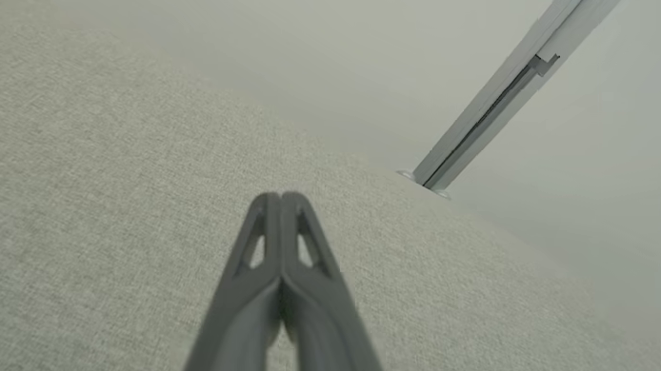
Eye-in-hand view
Farther one, the surface at <19, 158> or the surface at <442, 165>? Reply in plain English.
Answer:
The surface at <442, 165>.
What's the camera depth reading for the surface at <404, 76>? (in inches) Reply in plain English.
Answer:
It's about 28.0 inches away.
Find the difference in distance from the camera, the surface at <650, 281> versus the surface at <56, 45>. (in inches) Reply in plain English.
Answer:
21.4 inches.
Estimate depth: the surface at <362, 84>. (in inches) Reply in plain English.
Answer:
28.4 inches or so.
Calculate the distance from the surface at <396, 28> to the surface at <19, 158>. (in inches) Reply in plain English.
Answer:
My estimate is 21.8 inches.
